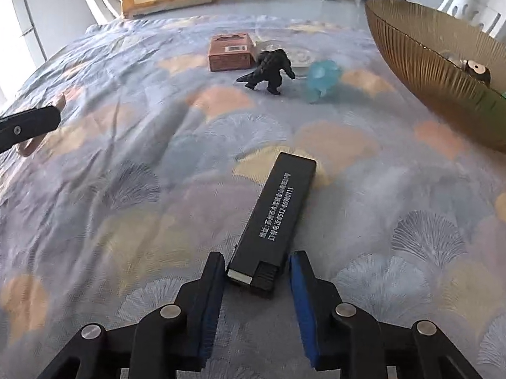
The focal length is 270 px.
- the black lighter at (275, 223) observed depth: 13 centimetres
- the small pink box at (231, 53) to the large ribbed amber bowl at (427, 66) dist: 17 centimetres
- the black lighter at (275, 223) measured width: 2 centimetres
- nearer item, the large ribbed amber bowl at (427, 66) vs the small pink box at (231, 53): The large ribbed amber bowl
